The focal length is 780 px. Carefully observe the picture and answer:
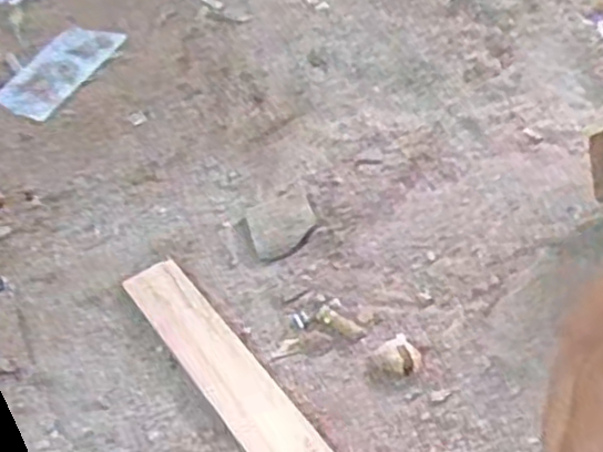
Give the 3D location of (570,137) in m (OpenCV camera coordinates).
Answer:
(0.212, -0.069, 0.613)

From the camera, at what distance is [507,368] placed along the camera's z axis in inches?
18.14

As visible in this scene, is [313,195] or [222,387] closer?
[222,387]

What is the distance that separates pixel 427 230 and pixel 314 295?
0.324ft

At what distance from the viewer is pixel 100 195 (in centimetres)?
62.1

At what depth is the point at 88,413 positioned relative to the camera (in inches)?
18.47

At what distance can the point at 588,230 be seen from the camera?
53.0 cm

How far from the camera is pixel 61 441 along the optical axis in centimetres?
46.0

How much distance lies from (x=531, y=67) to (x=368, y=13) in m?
0.183

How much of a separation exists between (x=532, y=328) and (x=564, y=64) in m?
0.305

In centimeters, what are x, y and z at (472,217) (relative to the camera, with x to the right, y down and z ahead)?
(12.3, -0.6, 56.1)

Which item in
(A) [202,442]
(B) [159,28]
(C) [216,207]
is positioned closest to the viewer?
(A) [202,442]

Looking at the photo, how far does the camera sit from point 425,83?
0.694 metres

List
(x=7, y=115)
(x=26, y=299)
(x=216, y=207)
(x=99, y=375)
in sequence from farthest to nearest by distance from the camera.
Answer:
(x=7, y=115), (x=216, y=207), (x=26, y=299), (x=99, y=375)

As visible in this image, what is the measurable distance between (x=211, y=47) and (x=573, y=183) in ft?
1.246

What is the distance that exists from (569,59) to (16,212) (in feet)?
1.595

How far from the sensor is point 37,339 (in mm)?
515

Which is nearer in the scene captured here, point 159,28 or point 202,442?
point 202,442

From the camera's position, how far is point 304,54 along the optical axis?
0.752 m

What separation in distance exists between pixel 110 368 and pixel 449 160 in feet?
0.993

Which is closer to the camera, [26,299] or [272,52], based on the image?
[26,299]

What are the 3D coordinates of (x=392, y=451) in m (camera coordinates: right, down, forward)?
(0.050, 0.124, 0.429)

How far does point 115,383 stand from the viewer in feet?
1.587
